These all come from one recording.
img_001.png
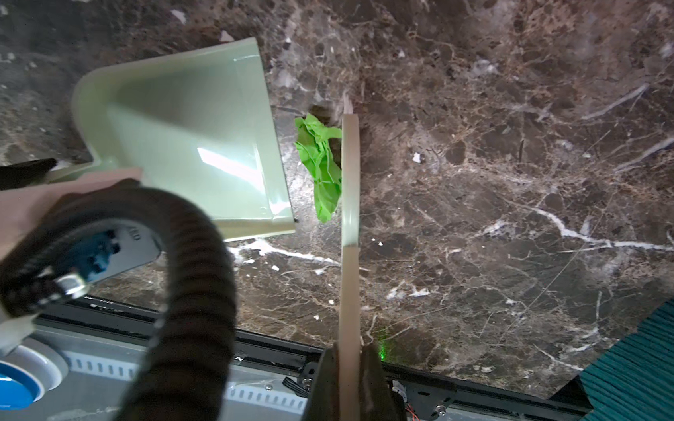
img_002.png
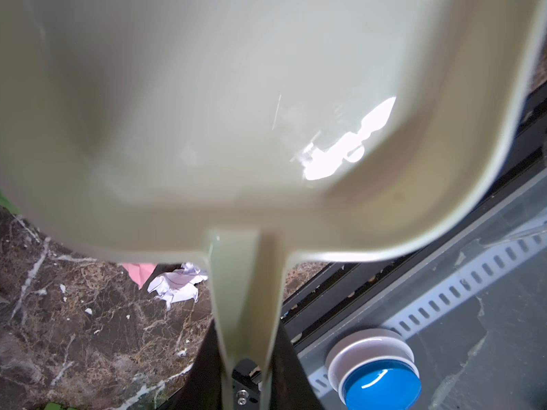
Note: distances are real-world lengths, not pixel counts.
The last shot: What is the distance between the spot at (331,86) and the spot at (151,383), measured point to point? 32.7 centimetres.
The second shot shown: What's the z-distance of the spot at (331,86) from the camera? 5.6 centimetres.
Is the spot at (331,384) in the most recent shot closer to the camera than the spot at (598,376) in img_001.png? Yes.
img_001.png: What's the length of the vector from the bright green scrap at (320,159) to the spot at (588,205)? 22.8 centimetres.
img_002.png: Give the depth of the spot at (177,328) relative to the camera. 22.5 centimetres.
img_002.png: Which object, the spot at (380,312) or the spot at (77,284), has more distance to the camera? The spot at (380,312).
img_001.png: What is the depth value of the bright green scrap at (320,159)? 19.3 centimetres.
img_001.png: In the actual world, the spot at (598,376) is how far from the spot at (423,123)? 45.4 centimetres.
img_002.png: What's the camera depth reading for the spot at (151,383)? 25.0 centimetres.
